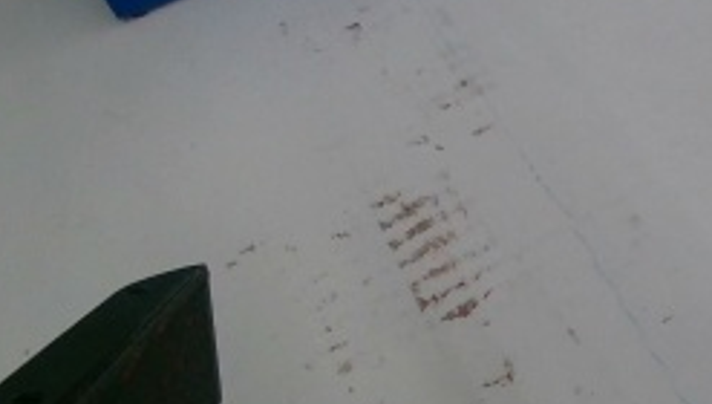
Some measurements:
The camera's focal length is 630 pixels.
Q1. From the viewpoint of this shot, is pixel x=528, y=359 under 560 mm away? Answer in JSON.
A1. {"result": true}

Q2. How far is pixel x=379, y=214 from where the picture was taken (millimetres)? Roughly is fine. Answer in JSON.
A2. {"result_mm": 294}

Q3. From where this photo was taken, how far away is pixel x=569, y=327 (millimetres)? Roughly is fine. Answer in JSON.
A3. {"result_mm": 247}

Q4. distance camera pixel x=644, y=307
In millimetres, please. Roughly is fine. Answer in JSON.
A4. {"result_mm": 245}

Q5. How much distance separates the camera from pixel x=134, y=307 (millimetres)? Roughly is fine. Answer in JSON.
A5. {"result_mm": 84}

